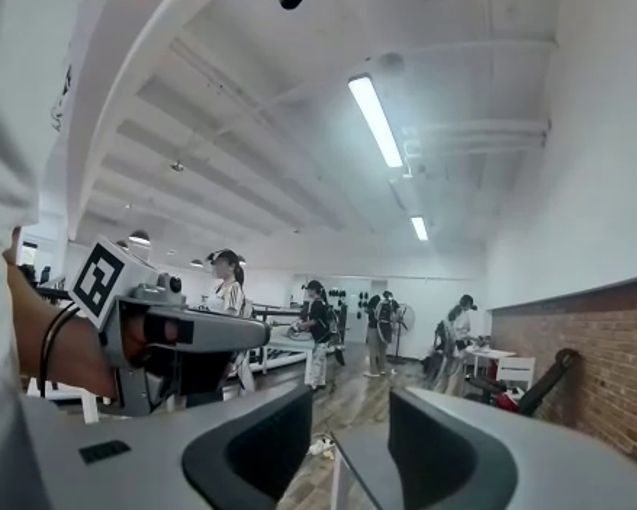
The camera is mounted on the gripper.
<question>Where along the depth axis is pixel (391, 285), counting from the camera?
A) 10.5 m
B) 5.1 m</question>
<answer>B) 5.1 m</answer>
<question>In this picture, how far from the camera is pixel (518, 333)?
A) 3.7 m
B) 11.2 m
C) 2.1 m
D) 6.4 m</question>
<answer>C) 2.1 m</answer>
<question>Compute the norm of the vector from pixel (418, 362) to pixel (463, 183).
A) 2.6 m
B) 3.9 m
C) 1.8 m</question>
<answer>B) 3.9 m</answer>
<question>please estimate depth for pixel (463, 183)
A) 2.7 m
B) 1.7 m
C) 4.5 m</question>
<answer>A) 2.7 m</answer>
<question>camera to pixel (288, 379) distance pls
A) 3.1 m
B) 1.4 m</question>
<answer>A) 3.1 m</answer>
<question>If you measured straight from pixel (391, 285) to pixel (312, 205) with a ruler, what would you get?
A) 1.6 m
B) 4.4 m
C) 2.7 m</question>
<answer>C) 2.7 m</answer>
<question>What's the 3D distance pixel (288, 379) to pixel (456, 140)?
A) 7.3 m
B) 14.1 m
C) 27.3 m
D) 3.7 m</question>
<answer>D) 3.7 m</answer>
